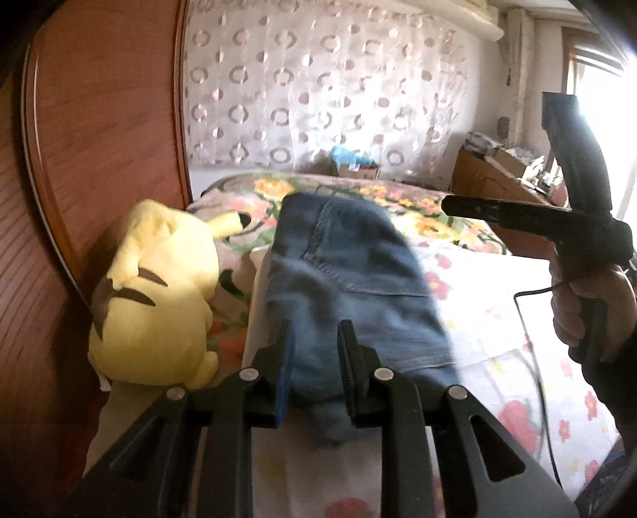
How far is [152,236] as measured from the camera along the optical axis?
36.2 cm

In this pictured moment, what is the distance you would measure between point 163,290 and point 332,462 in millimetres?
353

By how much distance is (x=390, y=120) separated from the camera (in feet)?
5.39

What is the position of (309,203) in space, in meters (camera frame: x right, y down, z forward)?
(-0.008, -0.075, 0.297)

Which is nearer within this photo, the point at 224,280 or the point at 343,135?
the point at 224,280

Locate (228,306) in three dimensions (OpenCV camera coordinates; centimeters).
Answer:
(-19.6, 9.2, 51.3)

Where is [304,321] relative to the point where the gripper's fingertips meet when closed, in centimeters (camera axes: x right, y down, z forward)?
(-0.9, 0.8, 5.2)

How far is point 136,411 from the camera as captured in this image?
310 millimetres

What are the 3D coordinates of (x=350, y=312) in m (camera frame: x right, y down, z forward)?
(0.027, 0.039, 0.195)

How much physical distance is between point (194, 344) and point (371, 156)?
6.303ft

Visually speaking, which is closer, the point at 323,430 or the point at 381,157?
the point at 323,430

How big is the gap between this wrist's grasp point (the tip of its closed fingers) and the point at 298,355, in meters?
0.03

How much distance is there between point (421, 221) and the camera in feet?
3.42

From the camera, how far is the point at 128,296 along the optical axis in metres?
0.29

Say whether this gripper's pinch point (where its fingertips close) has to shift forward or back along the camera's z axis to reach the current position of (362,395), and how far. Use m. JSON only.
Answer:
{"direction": "back", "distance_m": 0.060}

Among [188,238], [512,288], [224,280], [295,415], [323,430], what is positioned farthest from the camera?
[224,280]

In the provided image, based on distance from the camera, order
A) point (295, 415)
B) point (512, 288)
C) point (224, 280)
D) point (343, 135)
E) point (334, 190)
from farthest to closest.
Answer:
point (343, 135)
point (334, 190)
point (224, 280)
point (512, 288)
point (295, 415)

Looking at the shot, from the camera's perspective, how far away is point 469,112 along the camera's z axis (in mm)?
1554

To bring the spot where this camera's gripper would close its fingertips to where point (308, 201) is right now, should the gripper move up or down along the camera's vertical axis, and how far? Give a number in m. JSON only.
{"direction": "up", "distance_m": 0.113}

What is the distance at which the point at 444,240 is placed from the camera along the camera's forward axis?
93.7cm

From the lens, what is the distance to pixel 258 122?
1584 millimetres

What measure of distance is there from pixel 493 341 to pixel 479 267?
15.4 cm

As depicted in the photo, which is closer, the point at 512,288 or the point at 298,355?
the point at 298,355

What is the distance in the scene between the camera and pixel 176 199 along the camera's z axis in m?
0.87

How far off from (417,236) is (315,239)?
0.79 m

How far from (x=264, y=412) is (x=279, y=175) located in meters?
1.29

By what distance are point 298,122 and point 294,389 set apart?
1.88 meters
